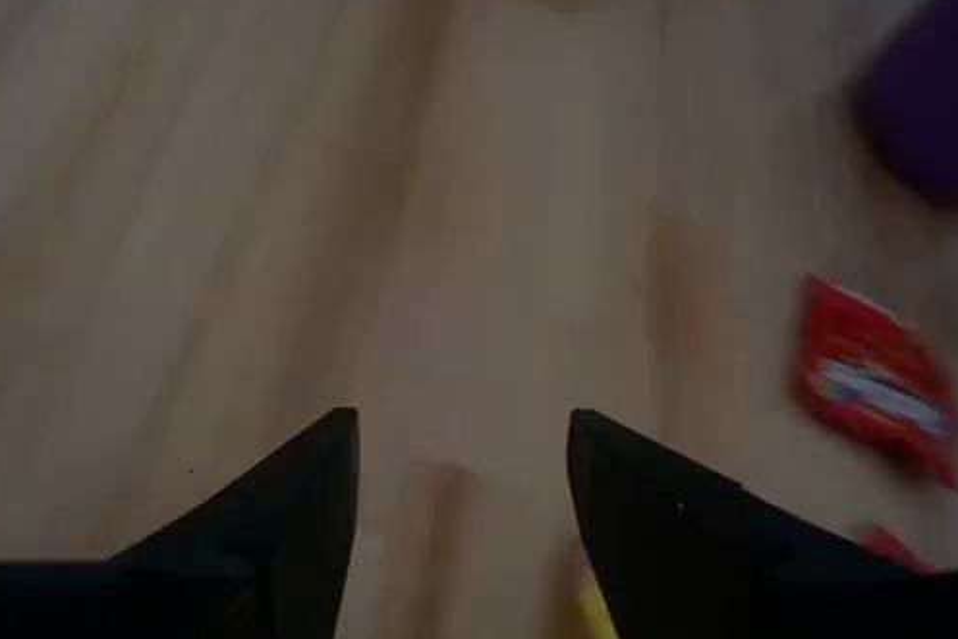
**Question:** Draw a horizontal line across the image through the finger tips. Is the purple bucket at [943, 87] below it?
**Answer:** No

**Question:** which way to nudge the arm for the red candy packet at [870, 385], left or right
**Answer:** Right

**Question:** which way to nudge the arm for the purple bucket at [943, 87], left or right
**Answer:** Right

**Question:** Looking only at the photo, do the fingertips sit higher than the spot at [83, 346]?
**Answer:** No

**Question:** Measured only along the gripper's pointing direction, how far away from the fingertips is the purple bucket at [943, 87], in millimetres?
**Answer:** About 241 millimetres

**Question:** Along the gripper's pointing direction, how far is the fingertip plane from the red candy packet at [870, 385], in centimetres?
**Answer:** About 14.4 centimetres

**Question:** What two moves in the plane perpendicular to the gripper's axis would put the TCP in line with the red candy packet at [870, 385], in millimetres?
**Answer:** 183 millimetres right; 56 millimetres down

